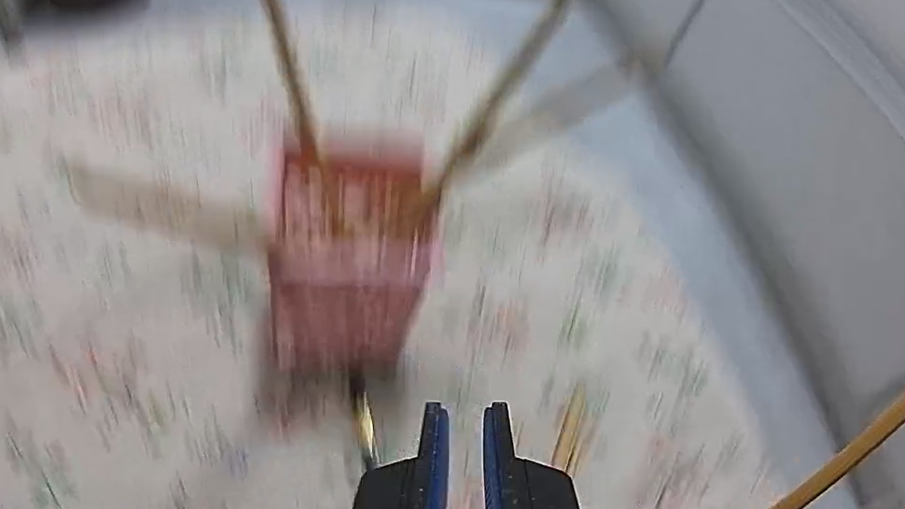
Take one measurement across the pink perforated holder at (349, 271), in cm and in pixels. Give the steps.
True size ≈ 11.2 cm
Edges: (352, 367), (353, 148)
Size in the image = √((353 - 352)² + (367 - 148)²) = 219 px
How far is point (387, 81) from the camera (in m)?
0.447
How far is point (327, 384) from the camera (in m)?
0.301
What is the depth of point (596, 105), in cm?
104.7
